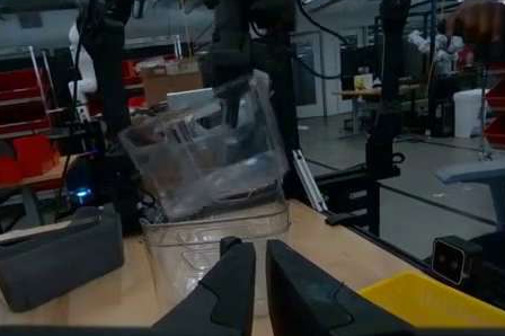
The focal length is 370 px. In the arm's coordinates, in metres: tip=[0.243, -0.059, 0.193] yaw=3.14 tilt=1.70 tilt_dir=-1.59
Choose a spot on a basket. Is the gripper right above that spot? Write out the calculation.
Basket: at (416, 298)
Where the gripper would land: below the image
Gap right in the image ≈ 0.151 m
Gap up in the image ≈ 0.223 m
Image right, in the arm's axes = (cos(yaw), sin(yaw)) = (cos(3.14), sin(3.14)) = (-1.000, 0.002)
Image up, in the arm's axes = (-sin(yaw), cos(yaw)) = (-0.002, -1.000)
Move = gap right × image right + gap up × image up = 0.151 × (-1.000, 0.002) + 0.223 × (-0.002, -1.000) = (-0.151, -0.223) m
New position = tip + move = (0.243, -0.059) + (-0.151, -0.223) = (0.092, -0.282) m
Distance to move = √((-0.151)² + (-0.223)²) = 0.269 m
Lined up (within 0.02 m)? 0.269 ≥ 0.02, so no
